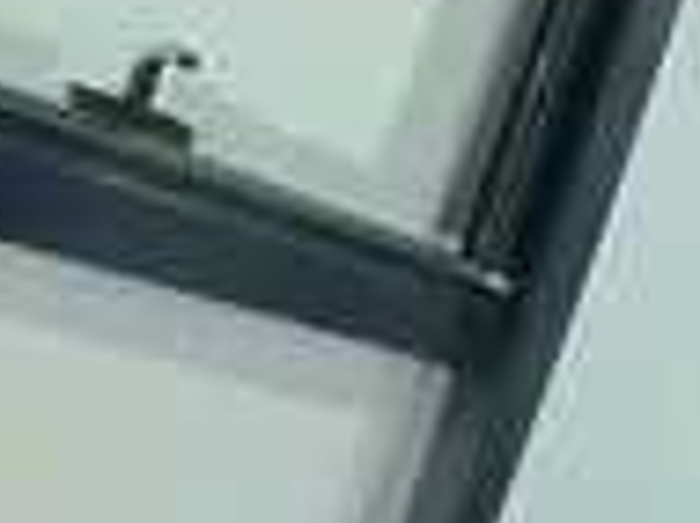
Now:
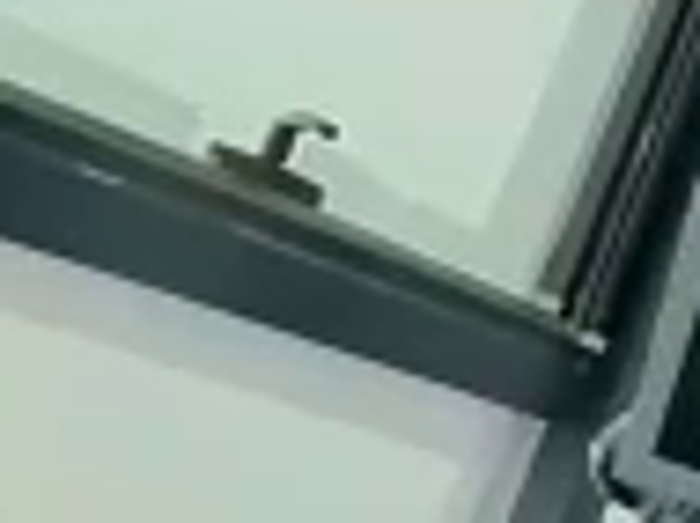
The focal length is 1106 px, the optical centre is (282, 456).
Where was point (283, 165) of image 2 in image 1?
[149, 104]
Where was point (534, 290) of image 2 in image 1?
[432, 231]
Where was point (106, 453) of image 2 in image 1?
out of view
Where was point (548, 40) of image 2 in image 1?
out of view
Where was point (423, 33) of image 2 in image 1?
out of view
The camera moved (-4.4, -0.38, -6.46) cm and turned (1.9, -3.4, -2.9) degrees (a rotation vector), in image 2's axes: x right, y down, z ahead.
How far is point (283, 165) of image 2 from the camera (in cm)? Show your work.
Same point in image 1: (149, 104)
Lens distortion: too large to triangulate
Depth ≈ 93.3 cm
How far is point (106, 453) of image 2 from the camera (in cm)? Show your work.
Same point in image 1: out of view, so can't triangulate
Depth ≈ 95.0 cm
